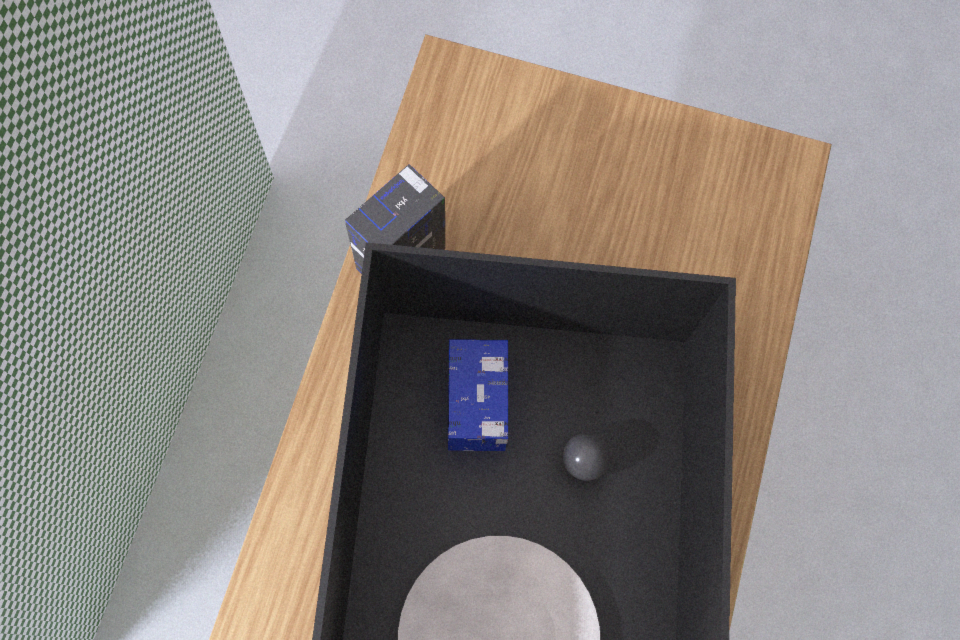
[request] What's the distance between the box at [399, 216] and the ball at [586, 456]? Answer in a sentence.
[reply] The direct distance between the box at [399, 216] and the ball at [586, 456] works out to 1.2 feet.
[request] Pixel [775, 28] or the box at [399, 216]: which one is nearer the camera? Answer in a sentence.
[reply] Of the two, pixel [775, 28] and the box at [399, 216], the one nearest the camera is the box at [399, 216].
[request] For this image, determine the depth of the ball at [586, 456]. Answer in a sentence.
[reply] The ball at [586, 456] appears at a camera distance of 4.1 feet.
[request] Pixel [54, 491] is less than 12 feet from camera, true? Return a boolean.
[reply] True
[request] Estimate depth: pixel [132, 605]. Answer in a sentence.
[reply] From the viewpoint of this photo, pixel [132, 605] is 6.2 feet away.
[request] Pixel [650, 165] — depth? Tell me briefly.
[reply] The distance between the lens and pixel [650, 165] is 4.7 feet.
